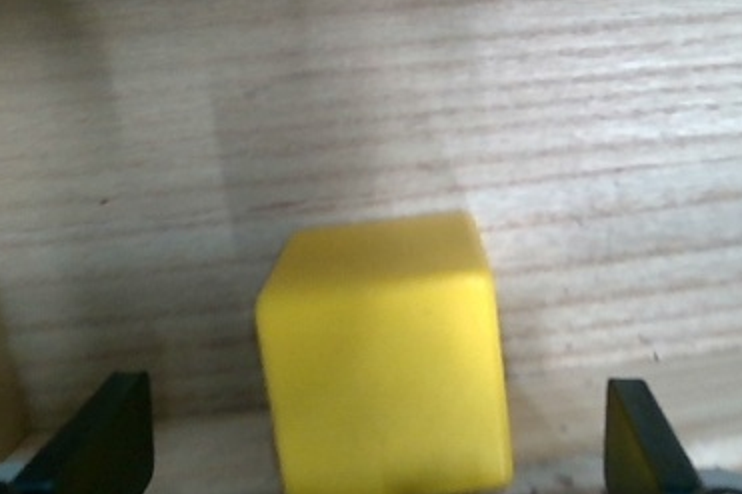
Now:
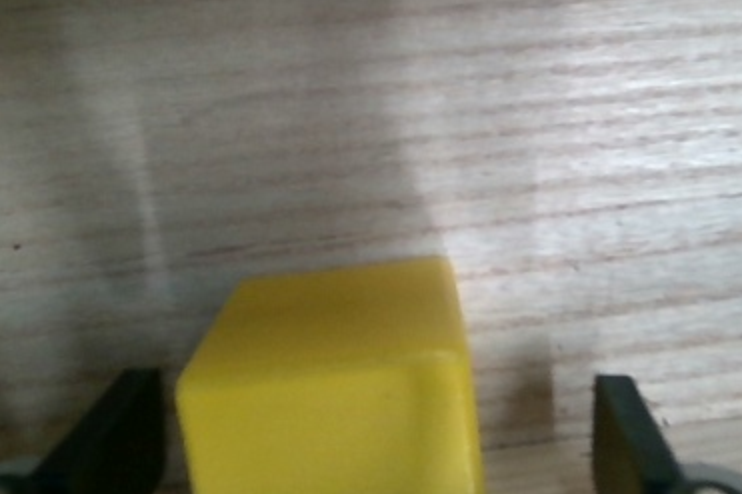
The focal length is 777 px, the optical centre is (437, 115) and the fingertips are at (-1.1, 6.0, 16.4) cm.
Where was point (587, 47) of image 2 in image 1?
[589, 32]
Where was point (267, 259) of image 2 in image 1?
[315, 213]
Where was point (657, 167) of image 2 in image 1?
[649, 135]
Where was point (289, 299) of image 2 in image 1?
[338, 244]
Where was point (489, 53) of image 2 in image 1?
[506, 37]
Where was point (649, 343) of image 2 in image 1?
[642, 287]
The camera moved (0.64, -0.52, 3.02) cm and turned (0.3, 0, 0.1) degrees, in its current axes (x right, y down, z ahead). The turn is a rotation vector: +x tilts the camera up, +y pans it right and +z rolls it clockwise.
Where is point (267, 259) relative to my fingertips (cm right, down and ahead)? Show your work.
Same point in image 1: (315, 213)
Lens distortion: small
Without the rotation = (315, 213) rotated by (-0.3, 0, -0.1) degrees = (315, 217)
Parallax in x = 315 - 267 = 48 px
Pixels from centre = 315 - 437 = -122 px
Depth = (focal length * move right - pixels from centre * move ahead) / parallax = (777 * 0.64 - (-122) * 3.02) / 48 = (497.28 - (-368.44)) / 48 = 865.72 / 48 = 18.0 cm
Right of the camera = (x - centre x) * depth / focal length = (267 - 437) * 18.0 / 777 = -3.9 cm
Down from the camera = (y - centre y) * depth / focal length = (259 - 115) * 18.0 / 777 = 3.3 cm
Offset = (right, down, depth) - fingertips = (-3.9, 3.3, 18.0) - (-1.1, 6.0, 16.4) = (-2.8, -2.7, 1.6) cm
If I closed now, would that point be between the fingertips? no
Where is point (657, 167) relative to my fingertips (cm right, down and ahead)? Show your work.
Same point in image 1: (649, 135)
Lens distortion: small
Without the rotation = (649, 135) rotated by (-0.3, 0, -0.1) degrees = (649, 139)
Parallax in y = 139 - 167 = -28 px
Pixels from centre = 139 - 115 = 24 px
Depth = (focal length * move down - pixels from centre * move ahead) / parallax = (777 * (-0.52) - 24 * 3.02) / (-28) = (-404.04 - 72.48) / (-28) = -476.52 / (-28) = 17.0 cm
Right of the camera = (x - centre x) * depth / focal length = (657 - 437) * 17.0 / 777 = 4.8 cm
Down from the camera = (y - centre y) * depth / focal length = (167 - 115) * 17.0 / 777 = 1.1 cm
Offset = (right, down, depth) - fingertips = (4.8, 1.1, 17.0) - (-1.1, 6.0, 16.4) = (5.9, -4.9, 0.6) cm
If I closed now, would that point be between the fingertips? no
